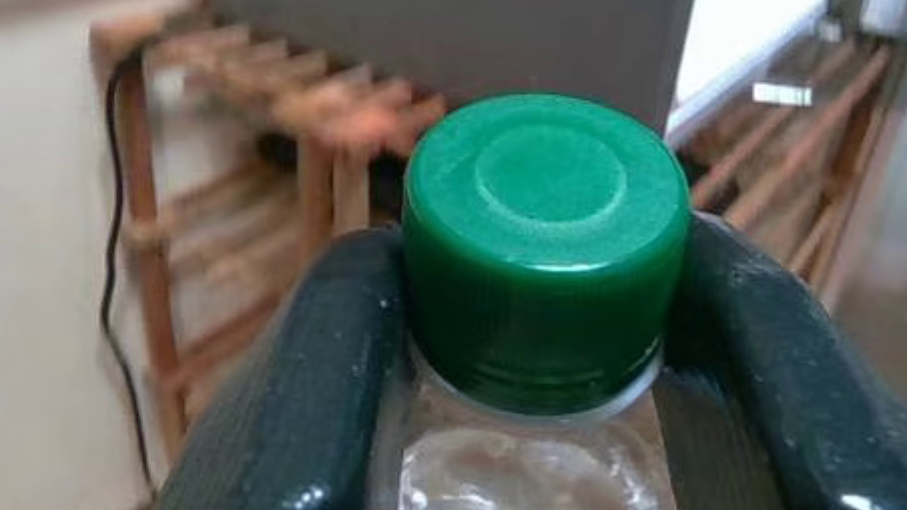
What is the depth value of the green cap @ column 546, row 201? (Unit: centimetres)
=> 7.8
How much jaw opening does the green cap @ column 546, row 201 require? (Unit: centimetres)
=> 2.6
